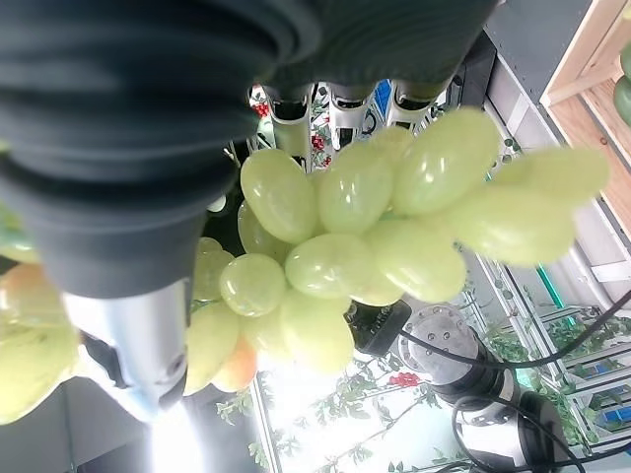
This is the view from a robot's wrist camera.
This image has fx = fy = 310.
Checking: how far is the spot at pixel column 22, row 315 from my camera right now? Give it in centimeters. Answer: 8.4 cm or so.
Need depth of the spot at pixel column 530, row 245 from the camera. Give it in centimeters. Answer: Maybe 8.0 cm.
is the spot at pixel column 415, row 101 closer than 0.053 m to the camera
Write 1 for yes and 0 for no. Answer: 0
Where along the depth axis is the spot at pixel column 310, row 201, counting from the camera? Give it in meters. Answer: That's 0.098 m.
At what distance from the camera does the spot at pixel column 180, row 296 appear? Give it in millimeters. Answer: It's roughly 69 mm from the lens.
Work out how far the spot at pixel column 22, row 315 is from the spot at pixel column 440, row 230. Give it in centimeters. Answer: Roughly 11.9 cm in a straight line.
